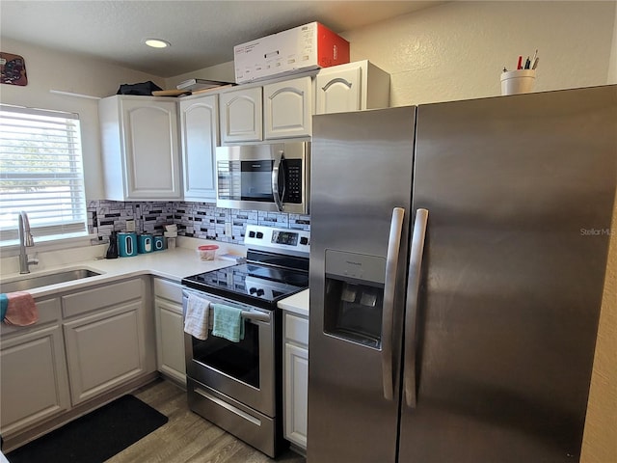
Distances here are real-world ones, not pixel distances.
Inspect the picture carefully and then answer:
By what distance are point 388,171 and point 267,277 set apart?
1.25 meters

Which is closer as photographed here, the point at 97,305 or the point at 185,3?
the point at 185,3

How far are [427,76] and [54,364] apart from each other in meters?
2.66

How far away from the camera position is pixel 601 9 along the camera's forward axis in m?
1.46

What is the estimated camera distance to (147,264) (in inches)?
100

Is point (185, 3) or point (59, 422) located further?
point (59, 422)

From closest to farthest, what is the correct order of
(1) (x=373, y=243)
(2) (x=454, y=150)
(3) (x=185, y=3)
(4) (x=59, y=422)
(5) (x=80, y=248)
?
1. (2) (x=454, y=150)
2. (1) (x=373, y=243)
3. (3) (x=185, y=3)
4. (4) (x=59, y=422)
5. (5) (x=80, y=248)

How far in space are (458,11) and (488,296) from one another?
59.4 inches

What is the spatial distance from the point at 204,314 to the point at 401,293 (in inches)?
48.8

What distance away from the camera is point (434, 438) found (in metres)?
1.19

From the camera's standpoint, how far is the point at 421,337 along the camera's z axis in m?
1.16

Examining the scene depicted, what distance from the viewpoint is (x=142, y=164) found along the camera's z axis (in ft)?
8.63

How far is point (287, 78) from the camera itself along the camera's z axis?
2.00m

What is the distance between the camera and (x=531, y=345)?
1.01 m

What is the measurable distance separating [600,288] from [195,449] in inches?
80.4

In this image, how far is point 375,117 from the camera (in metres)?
1.20

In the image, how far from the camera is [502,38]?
1.68 m

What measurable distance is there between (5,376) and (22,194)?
3.92 feet

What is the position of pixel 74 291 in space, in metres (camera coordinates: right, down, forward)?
(-1.40, 0.36, 2.10)

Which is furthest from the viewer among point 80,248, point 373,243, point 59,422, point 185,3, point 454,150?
point 80,248

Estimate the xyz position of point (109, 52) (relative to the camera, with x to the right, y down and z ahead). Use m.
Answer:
(-1.41, -1.27, 2.48)

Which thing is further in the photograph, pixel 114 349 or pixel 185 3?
pixel 114 349

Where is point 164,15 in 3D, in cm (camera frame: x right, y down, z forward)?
(-78, -117, 189)
